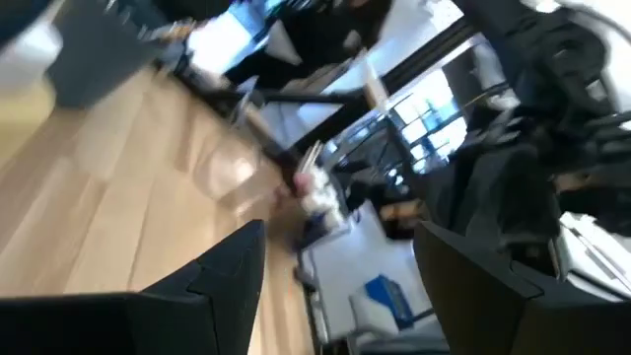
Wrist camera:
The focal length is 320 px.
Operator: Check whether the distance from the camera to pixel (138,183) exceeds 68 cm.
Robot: no
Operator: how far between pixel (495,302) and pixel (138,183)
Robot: 36.8 cm
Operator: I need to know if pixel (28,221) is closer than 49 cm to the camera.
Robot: yes
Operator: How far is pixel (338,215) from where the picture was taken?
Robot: 53.4 cm
